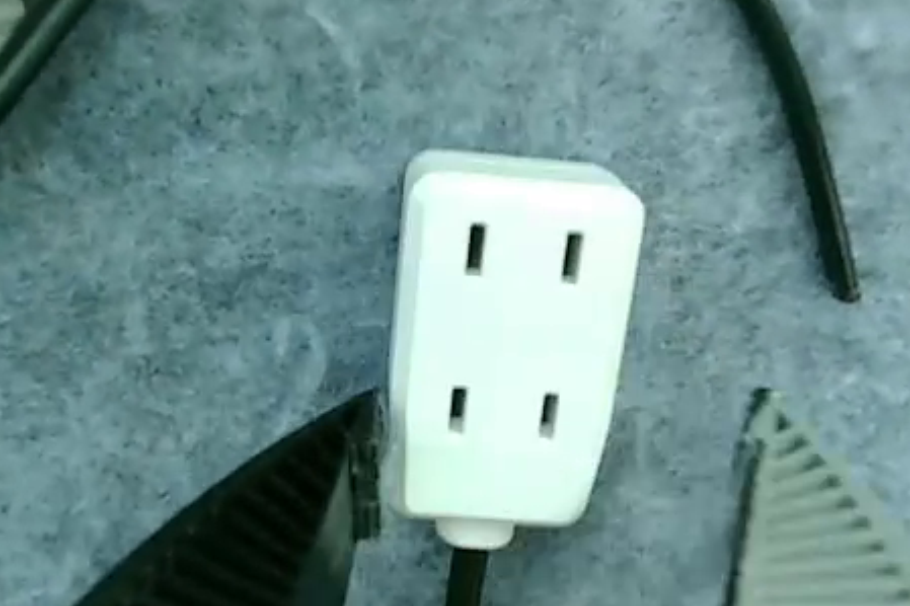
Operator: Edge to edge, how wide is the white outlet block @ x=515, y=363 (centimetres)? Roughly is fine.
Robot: 3
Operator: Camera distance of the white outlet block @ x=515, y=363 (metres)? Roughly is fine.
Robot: 0.11
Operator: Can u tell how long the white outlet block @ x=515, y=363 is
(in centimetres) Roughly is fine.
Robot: 5
